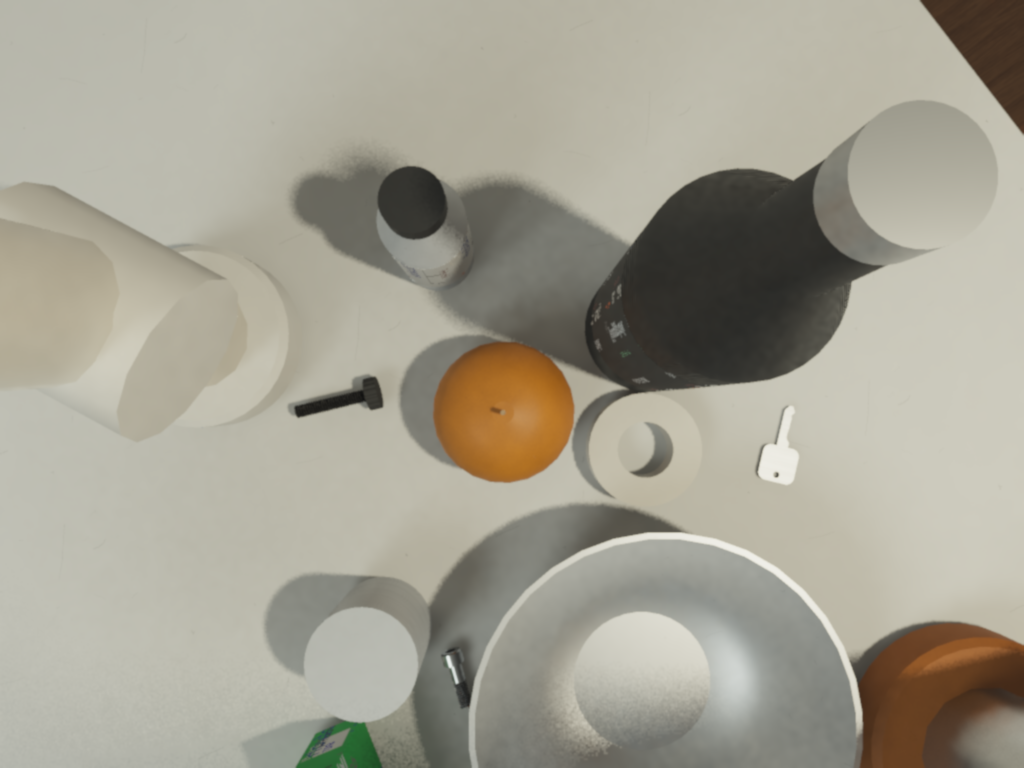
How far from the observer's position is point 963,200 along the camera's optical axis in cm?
14.9

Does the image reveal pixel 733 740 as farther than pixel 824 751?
Yes

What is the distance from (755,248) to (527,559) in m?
0.286

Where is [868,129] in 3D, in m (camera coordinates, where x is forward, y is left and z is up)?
(0.149, -0.071, 0.051)

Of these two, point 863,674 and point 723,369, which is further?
point 863,674

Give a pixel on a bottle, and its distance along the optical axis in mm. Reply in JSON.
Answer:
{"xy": [780, 253], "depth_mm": 191}

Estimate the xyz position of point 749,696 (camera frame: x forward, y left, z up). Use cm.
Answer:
(43.1, -13.6, -18.0)

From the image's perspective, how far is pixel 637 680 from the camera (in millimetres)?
440

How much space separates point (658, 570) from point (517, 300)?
17.7 cm

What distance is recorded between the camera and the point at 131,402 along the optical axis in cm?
29.2

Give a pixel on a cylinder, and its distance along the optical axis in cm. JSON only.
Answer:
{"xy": [369, 650], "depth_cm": 37.8}

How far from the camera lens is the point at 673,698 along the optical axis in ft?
1.443

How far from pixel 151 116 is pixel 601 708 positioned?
0.444 m

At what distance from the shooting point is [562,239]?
1.482ft

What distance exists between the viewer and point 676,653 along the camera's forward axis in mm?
441

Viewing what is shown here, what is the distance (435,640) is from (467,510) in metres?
0.079

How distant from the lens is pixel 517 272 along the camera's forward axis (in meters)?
0.451

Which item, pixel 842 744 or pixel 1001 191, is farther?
pixel 1001 191

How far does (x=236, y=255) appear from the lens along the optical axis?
419 mm
